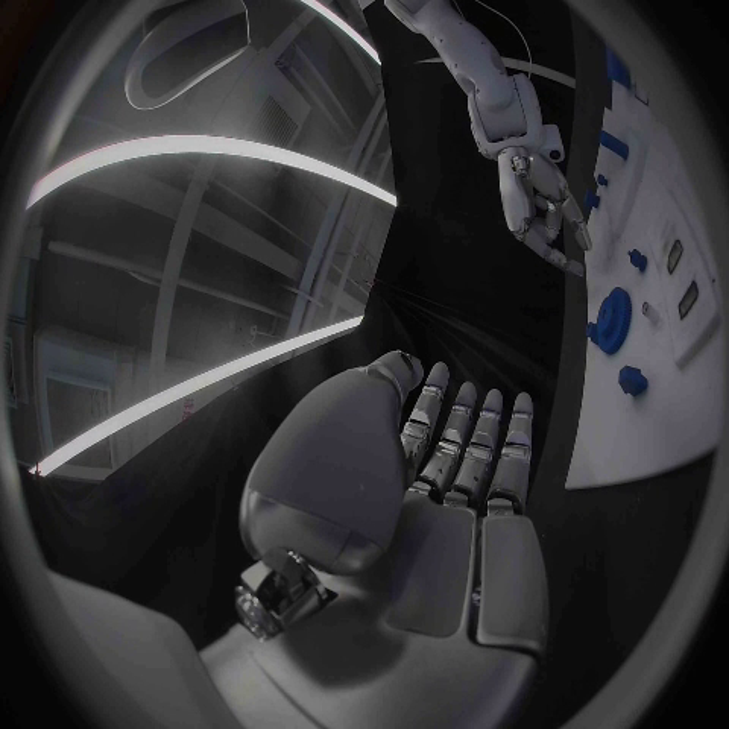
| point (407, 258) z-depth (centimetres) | 131.6 |
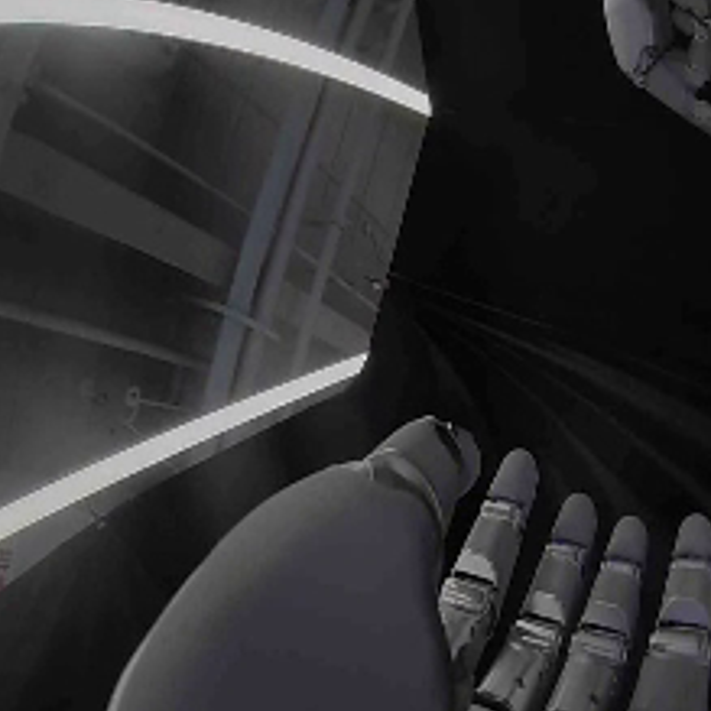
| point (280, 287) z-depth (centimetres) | 281.5 |
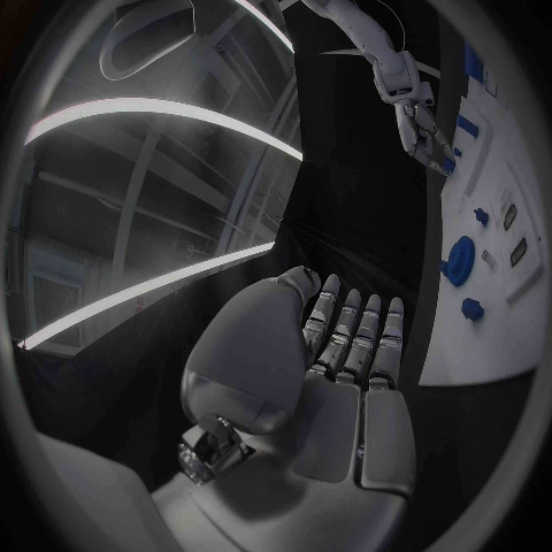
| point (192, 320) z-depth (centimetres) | 69.9 |
